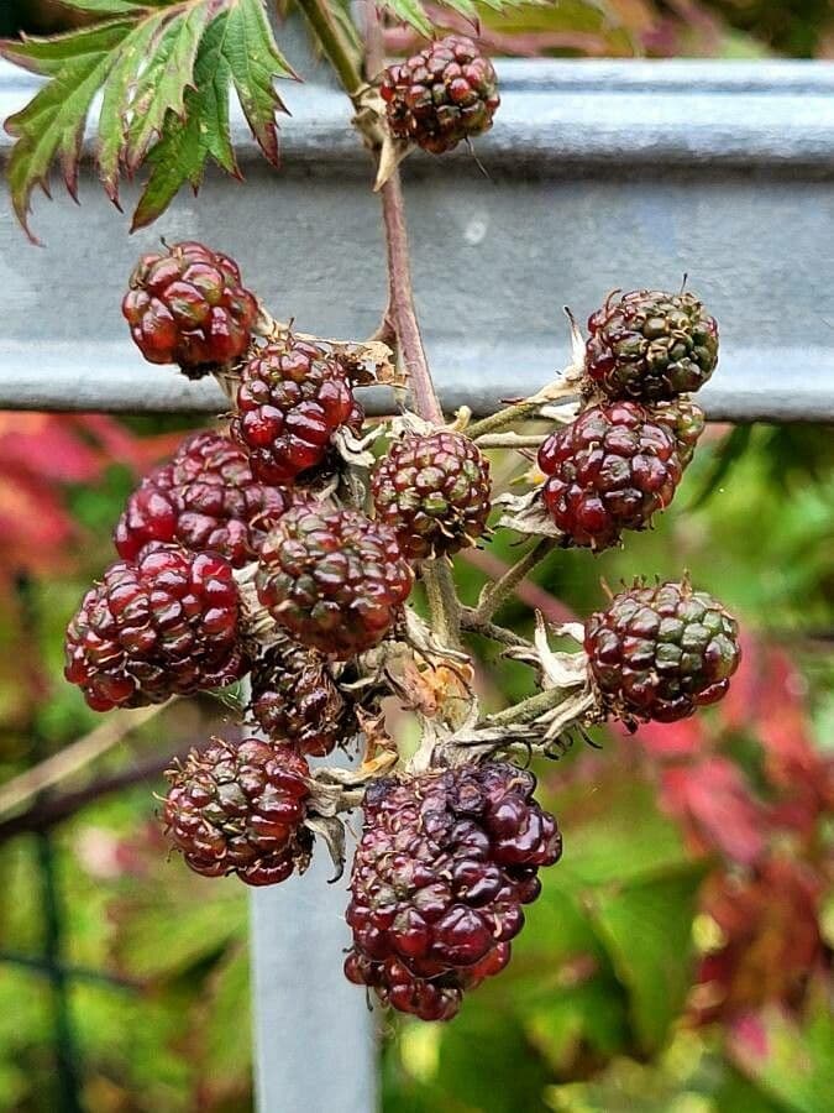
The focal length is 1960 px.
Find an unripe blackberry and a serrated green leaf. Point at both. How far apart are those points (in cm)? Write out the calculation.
Unripe blackberry: pixel (444, 883), depth ~ 16.9 cm
Serrated green leaf: pixel (193, 131), depth ~ 20.7 cm
Gap across the image ~ 7.8 cm
Depth gap = 20.7 - 16.9 = 3.8 cm
Straight-line distance = sqrt(gap across the image**2 + depth gap**2) = sqrt(7.8**2 + 3.8**2) = 8.7 cm
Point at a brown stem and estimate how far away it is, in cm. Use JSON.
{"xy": [405, 304], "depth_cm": 20.1}
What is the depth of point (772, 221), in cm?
22.5
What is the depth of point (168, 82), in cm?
20.3
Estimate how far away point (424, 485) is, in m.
0.176
